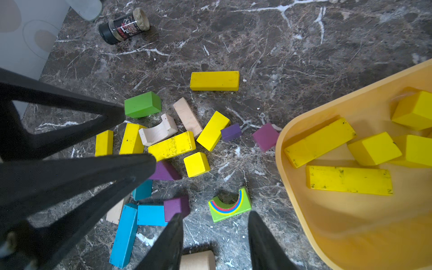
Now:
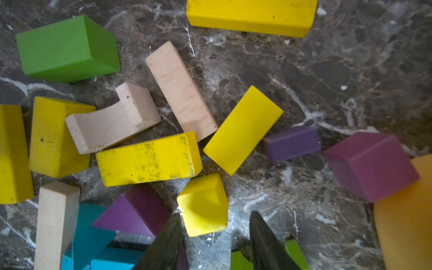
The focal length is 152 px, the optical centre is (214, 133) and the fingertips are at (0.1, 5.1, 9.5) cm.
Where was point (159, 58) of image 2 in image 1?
[178, 103]
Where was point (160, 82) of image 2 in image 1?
[179, 113]
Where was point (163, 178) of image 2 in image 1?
[178, 153]
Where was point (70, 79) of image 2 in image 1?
[139, 116]
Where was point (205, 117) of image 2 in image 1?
[197, 125]
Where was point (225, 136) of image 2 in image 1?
[205, 133]
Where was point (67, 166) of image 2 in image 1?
[136, 152]
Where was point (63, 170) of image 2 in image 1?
[134, 154]
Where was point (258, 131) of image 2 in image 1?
[219, 128]
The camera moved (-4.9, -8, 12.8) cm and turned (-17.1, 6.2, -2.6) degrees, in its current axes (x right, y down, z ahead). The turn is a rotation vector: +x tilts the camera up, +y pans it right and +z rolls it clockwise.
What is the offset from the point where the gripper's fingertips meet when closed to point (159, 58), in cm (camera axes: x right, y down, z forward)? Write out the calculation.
Match in image 1: (178, 103)
Lens distortion: small, but non-square pixels can throw off triangulation
Depth ~ 11.8 cm
Right of the camera ~ -4.3 cm
Down from the camera ~ -5.5 cm
From the fingertips = (right, down, depth) - fingertips = (-4.3, -5.5, 11.8) - (0.1, 5.1, 9.5) = (-4.4, -10.6, 2.3) cm
If I closed now, would that point be between the fingertips? no
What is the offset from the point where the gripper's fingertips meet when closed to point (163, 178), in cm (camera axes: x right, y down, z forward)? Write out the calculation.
Match in image 1: (178, 153)
Lens distortion: small
Without the rotation = (178, 153) rotated by (17.1, -6.2, 2.6) degrees = (160, 105)
Disparity in y = 105 - 178 = -73 px
Pixels from centre = 105 - 133 = -28 px
Depth = (focal length * move down - pixels from centre * move ahead) / disparity = (152 * (-8) - (-28) * 12.8) / (-73) = (-1216 - (-358.4)) / (-73) = -857.6 / (-73) = 11.7 cm
Right of the camera ~ -4.0 cm
Down from the camera ~ 3.3 cm
From the fingertips = (right, down, depth) - fingertips = (-4.0, 3.3, 11.7) - (0.1, 5.1, 9.5) = (-4.1, -1.8, 2.2) cm
If I closed now, would that point be between the fingertips? no
